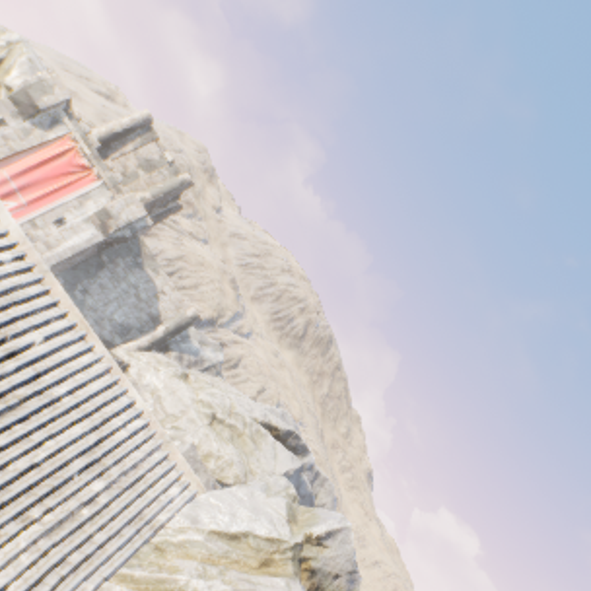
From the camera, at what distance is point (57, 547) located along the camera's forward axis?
7.66 m

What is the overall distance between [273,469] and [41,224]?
19.7 meters

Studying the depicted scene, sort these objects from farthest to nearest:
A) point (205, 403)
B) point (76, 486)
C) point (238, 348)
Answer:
point (238, 348) → point (205, 403) → point (76, 486)

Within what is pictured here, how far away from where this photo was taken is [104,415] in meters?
9.04

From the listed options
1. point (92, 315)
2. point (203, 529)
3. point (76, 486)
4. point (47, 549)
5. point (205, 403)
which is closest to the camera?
point (47, 549)

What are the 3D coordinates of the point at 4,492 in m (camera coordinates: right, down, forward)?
(-3.40, 2.38, 7.59)

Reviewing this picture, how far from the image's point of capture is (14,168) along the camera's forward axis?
40042mm

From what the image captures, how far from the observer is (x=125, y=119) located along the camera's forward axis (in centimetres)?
4752

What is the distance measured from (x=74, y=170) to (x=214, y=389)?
49.9ft

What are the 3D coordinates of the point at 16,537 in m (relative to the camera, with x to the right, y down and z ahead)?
(-3.24, 2.87, 7.38)

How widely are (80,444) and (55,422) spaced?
42 centimetres

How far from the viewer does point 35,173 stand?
132ft

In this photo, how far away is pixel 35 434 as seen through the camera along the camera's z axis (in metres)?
8.23

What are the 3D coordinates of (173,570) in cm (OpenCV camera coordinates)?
(-527, 1192, 2610)

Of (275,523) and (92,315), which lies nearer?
(275,523)

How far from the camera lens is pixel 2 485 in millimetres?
7590

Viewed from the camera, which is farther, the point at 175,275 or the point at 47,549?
the point at 175,275

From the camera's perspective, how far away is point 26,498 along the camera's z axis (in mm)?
7716

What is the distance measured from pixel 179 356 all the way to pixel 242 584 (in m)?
20.3

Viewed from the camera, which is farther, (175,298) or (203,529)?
(175,298)

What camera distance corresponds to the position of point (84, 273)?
43.1m

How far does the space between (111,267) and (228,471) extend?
16.2 meters

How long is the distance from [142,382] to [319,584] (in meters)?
17.7
